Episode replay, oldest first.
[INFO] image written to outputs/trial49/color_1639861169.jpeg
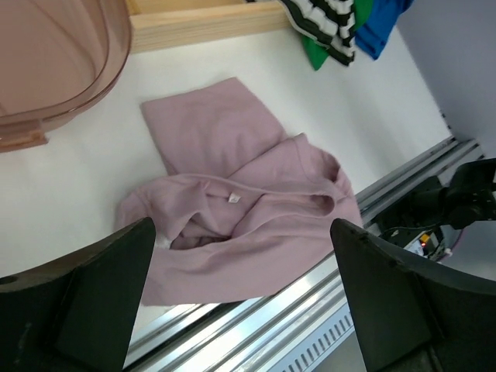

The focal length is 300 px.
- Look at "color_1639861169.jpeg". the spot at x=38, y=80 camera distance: 31.9 centimetres.
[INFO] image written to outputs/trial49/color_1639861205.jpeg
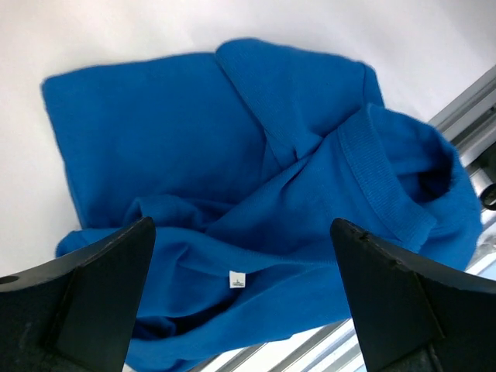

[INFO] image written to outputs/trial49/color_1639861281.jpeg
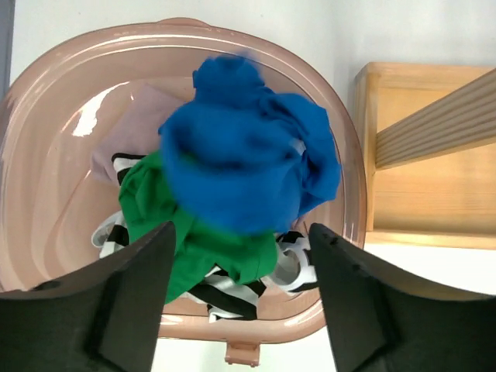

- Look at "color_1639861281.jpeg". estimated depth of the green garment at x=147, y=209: 30.6 centimetres.
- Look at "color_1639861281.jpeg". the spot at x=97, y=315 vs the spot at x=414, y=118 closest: The spot at x=97, y=315.
